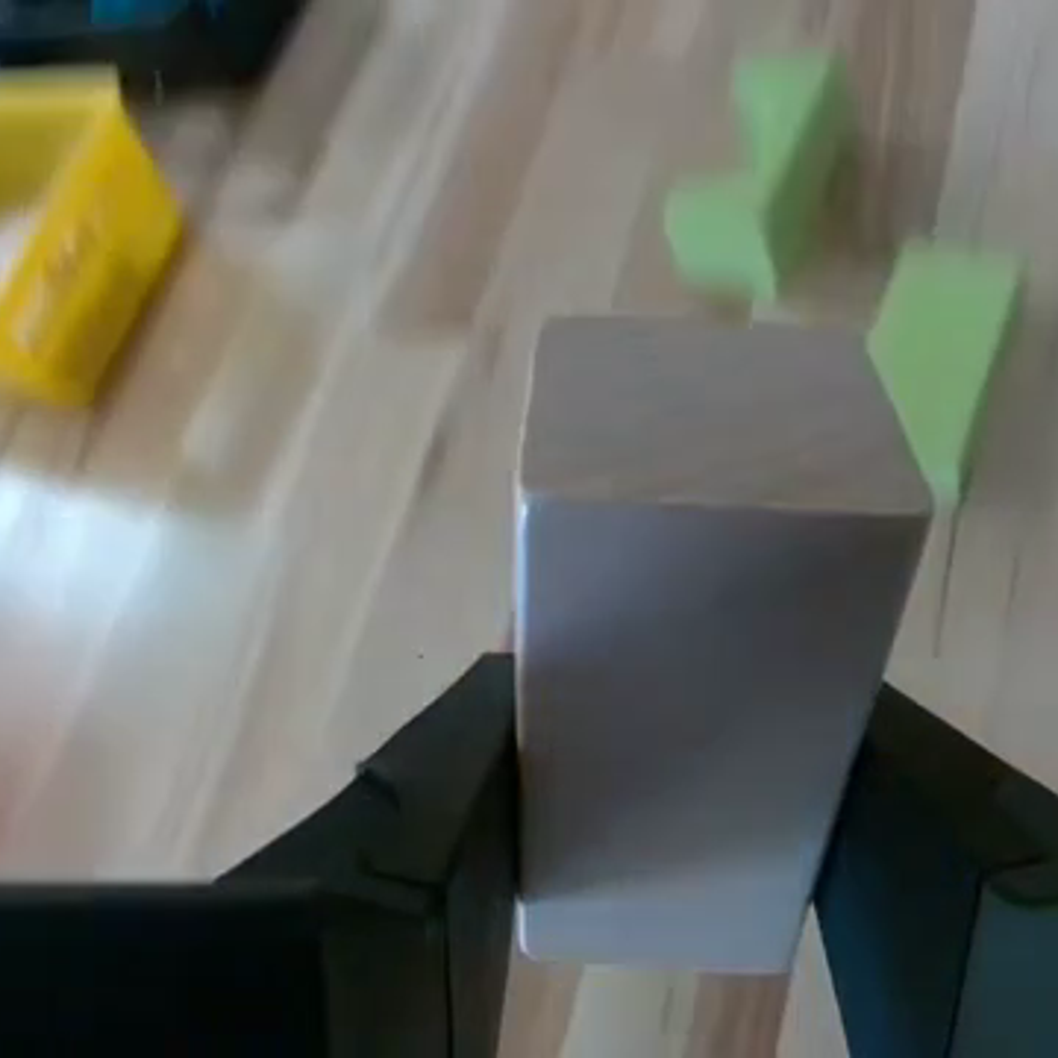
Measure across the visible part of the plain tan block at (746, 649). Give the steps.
Physical size ≈ 2.9 cm
Endpoints: (516, 639), (886, 656)
Apparent size = √((886 - 516)² + (656 - 639)²) = 370 px
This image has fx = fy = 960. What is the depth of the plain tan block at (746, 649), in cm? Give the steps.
Distance from the camera = focal length × physical size / apparent size = 960 × 2.9 / 370 = 7.5 cm
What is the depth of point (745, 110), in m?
0.277
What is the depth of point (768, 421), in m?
0.074
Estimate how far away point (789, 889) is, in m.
0.092
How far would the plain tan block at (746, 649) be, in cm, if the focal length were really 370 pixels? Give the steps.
Distance from the camera = focal length × physical size / apparent size = 370 × 2.9 / 370 = 2.9 cm
